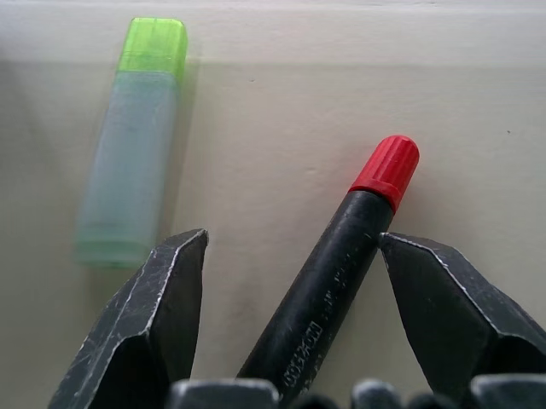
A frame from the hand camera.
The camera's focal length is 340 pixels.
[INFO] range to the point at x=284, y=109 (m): 0.150
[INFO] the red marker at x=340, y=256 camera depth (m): 0.106
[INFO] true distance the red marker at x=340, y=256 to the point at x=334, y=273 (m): 0.006
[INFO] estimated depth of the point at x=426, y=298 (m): 0.076
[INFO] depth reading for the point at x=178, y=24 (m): 0.150
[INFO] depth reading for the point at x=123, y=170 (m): 0.115
